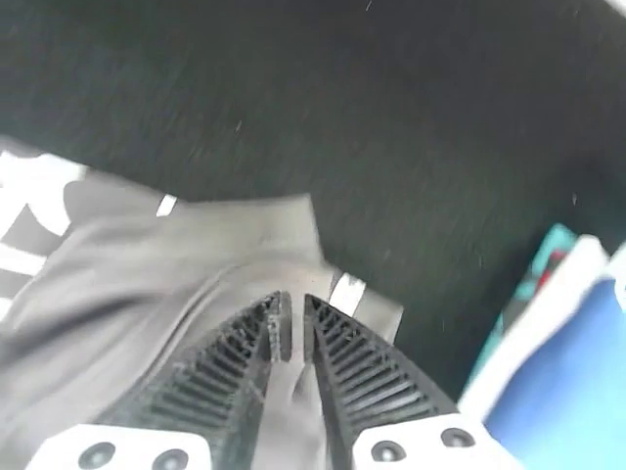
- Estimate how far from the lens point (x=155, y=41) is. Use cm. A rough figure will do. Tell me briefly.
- Roughly 21 centimeters from the viewpoint.
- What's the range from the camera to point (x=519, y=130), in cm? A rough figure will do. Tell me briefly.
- Somewhere near 24 centimeters.
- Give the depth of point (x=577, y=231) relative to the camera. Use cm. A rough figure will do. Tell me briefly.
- 24 centimeters from the camera.
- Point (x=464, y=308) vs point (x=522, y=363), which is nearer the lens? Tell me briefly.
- Point (x=522, y=363) is closest.
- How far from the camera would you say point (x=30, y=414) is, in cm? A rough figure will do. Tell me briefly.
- I'd estimate 19 centimeters.
